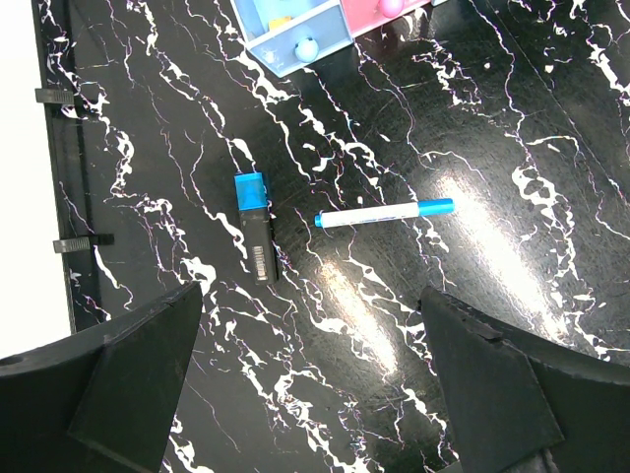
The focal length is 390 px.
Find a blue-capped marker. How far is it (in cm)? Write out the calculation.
Pixel: (431, 207)
Edges: (315, 221), (452, 205)
Apparent size = sqrt((452 - 315)**2 + (221 - 205)**2) = 138 px
Real size ~ 12.3 cm
Depth = focal length * real size / apparent size = 390 * 12.3 / 138 = 34.8 cm
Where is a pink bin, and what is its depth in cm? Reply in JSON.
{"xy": [364, 15], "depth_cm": 33.0}
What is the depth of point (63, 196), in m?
0.404
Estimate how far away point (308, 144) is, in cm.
35.6
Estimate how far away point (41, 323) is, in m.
0.374
